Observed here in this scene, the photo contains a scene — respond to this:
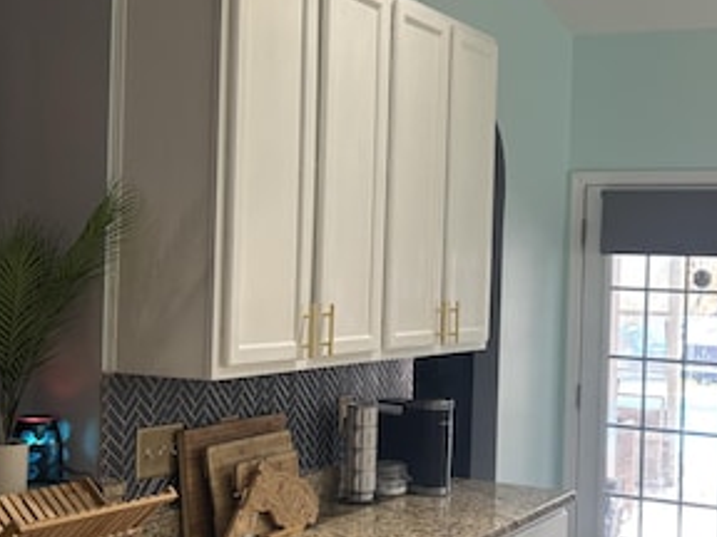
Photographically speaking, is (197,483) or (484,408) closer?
(197,483)

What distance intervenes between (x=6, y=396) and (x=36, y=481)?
8.1 inches

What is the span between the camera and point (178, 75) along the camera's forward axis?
110 inches

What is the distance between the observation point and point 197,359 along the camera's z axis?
9.08 ft

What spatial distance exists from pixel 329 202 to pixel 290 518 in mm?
845

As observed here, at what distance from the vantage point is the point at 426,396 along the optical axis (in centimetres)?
500

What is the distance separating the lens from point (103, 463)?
2918 mm

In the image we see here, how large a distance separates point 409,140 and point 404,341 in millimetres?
573

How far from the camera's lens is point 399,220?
342 centimetres

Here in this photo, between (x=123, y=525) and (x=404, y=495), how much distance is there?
138 centimetres

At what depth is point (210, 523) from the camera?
3.14 m

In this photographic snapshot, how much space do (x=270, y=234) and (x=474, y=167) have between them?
3.70 feet

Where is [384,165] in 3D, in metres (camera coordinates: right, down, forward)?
(0.07, -0.28, 3.34)

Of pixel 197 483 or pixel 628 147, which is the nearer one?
pixel 197 483

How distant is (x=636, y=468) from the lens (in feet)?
17.8

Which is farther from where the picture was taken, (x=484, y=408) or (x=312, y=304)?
(x=484, y=408)

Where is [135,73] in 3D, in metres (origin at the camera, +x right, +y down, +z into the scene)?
(-0.50, -0.45, 2.86)

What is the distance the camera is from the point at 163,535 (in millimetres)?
3046

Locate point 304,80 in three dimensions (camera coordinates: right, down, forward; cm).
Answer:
(-13, -46, 300)

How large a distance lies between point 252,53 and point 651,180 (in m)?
2.95

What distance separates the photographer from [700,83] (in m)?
5.24
